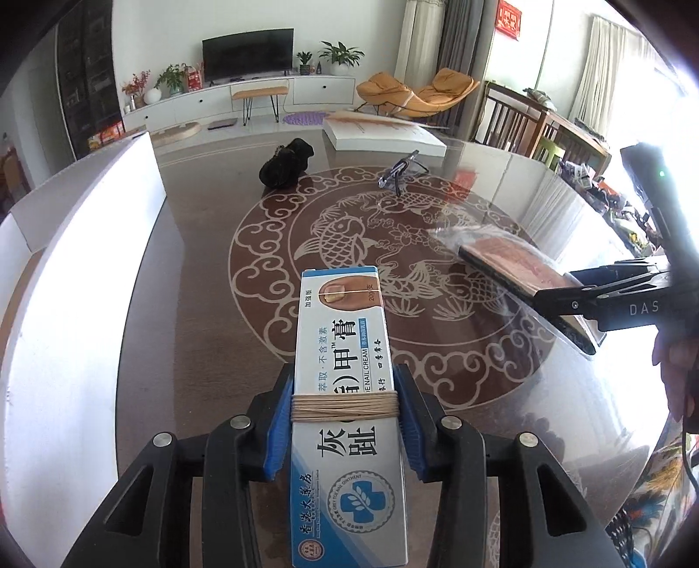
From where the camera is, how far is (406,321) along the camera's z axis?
0.200 m

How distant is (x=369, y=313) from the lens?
126 mm

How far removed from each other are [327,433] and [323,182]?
0.970ft

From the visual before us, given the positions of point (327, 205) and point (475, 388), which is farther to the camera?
point (327, 205)

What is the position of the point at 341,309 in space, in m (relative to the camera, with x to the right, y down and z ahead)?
(0.000, 0.004, 0.129)

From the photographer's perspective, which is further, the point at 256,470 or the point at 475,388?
the point at 475,388

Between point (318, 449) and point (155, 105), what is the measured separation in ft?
9.899

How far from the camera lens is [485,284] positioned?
231 millimetres

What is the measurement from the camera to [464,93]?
4.787 ft

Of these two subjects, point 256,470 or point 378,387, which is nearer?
point 256,470

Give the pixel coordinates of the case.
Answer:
(516,266)

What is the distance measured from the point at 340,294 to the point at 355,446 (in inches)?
2.88

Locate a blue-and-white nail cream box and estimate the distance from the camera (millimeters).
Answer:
[343, 349], 117 millimeters

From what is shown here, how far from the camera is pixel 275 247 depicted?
0.781 ft

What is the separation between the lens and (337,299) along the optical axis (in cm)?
13.3

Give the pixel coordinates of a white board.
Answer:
[78, 261]

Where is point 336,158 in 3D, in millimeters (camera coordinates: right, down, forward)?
(-8, -214, 363)

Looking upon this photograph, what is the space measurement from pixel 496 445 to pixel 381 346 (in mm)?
65

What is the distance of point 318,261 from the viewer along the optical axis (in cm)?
23.1

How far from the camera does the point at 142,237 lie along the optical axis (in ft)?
0.720
